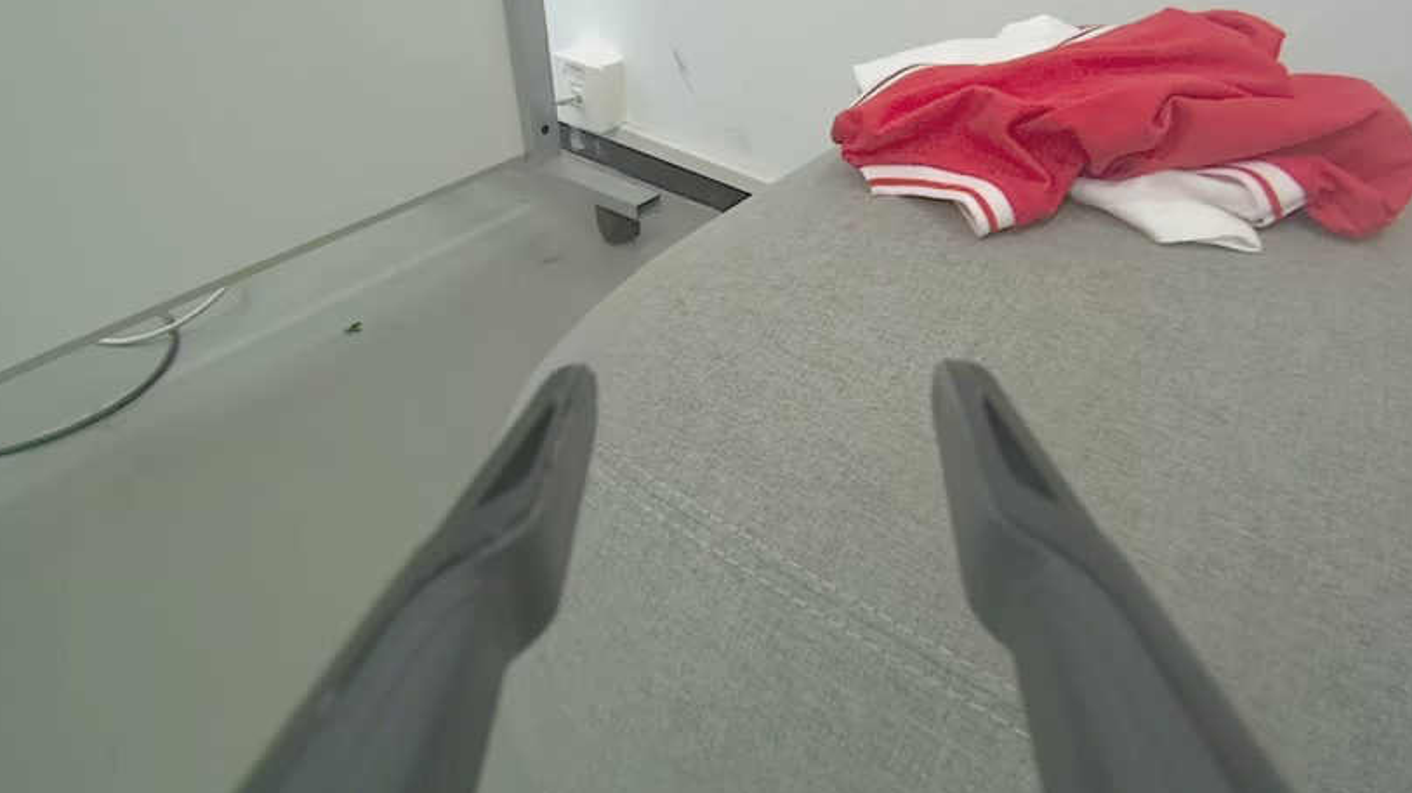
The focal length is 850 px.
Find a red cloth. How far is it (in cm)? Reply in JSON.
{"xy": [1164, 92], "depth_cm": 31.9}
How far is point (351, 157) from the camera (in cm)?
81.7
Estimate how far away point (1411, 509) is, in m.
0.239
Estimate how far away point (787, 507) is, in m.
0.264
